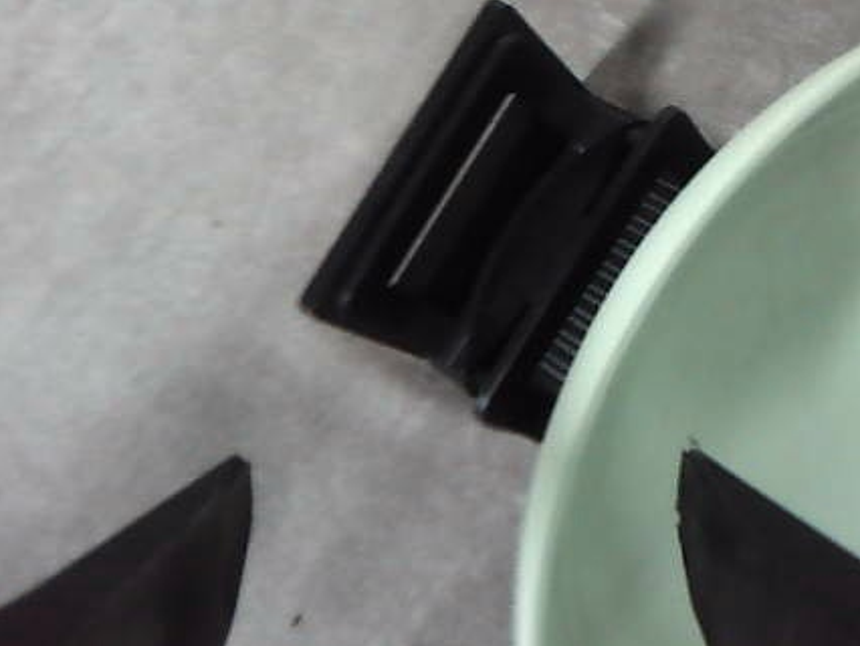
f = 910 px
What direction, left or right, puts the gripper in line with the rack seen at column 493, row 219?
right

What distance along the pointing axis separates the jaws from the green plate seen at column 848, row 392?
approximately 70 mm

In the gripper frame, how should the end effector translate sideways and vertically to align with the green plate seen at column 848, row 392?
right 83 mm; down 25 mm

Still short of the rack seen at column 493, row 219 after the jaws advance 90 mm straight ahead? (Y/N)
Y

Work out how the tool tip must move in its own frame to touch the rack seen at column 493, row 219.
right 11 mm; down 29 mm; forward 203 mm

